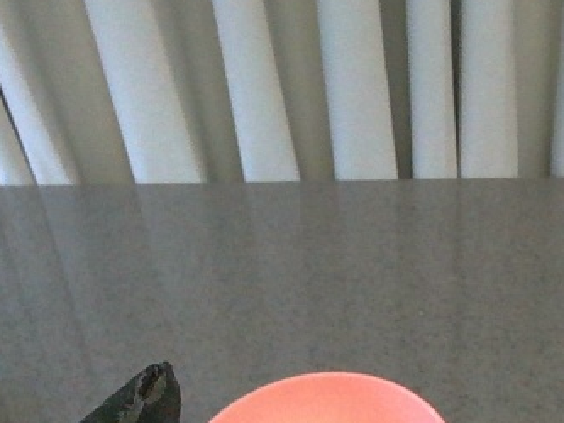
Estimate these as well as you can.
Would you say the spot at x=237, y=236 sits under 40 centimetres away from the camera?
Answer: no
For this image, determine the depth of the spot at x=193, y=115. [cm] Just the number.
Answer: 75.7
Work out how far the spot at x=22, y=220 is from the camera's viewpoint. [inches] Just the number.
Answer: 28.9
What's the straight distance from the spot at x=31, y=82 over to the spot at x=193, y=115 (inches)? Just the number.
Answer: 6.8
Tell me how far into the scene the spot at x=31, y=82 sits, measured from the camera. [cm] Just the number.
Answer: 76.0
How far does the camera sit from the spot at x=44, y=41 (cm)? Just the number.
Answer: 75.7
